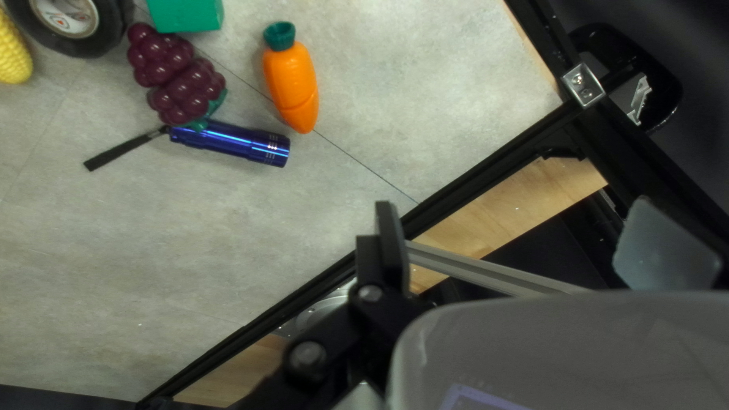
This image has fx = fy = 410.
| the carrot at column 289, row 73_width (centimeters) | 3.3 |
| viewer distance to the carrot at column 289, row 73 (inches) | 10.5 |
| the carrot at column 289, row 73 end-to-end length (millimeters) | 79 |
